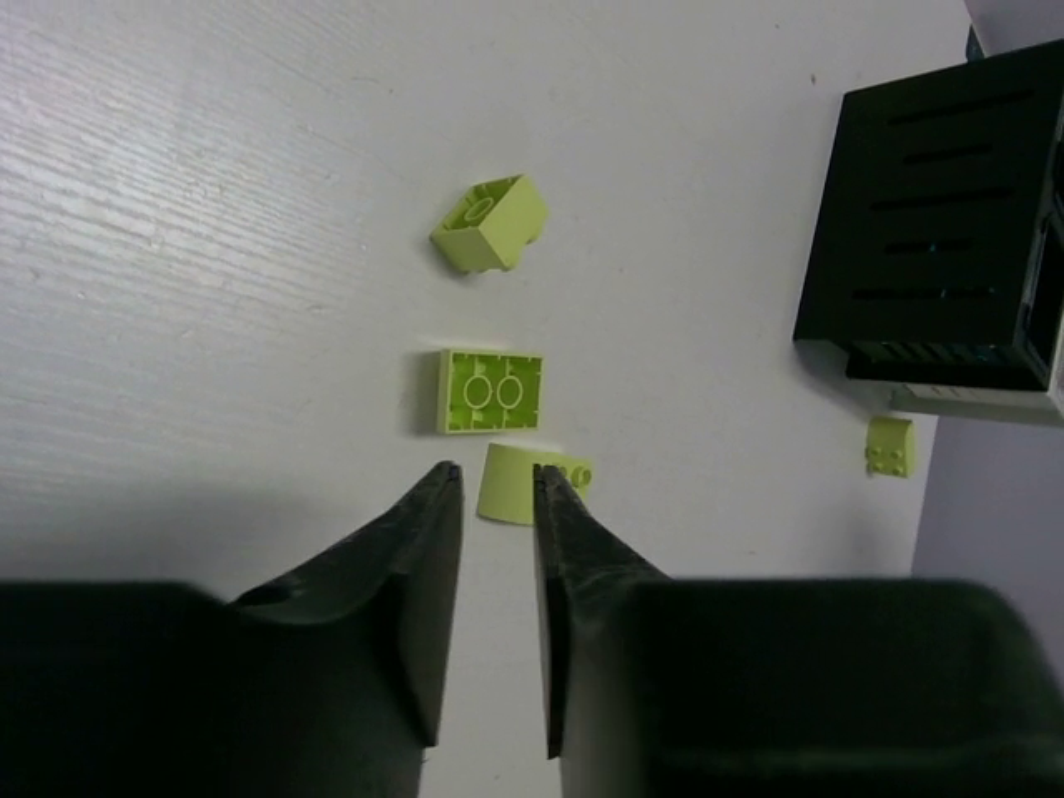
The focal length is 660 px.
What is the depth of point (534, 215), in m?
0.25
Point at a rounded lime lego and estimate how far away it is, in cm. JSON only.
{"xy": [501, 215], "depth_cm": 23.8}
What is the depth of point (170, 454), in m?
0.20
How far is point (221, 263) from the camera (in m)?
0.21
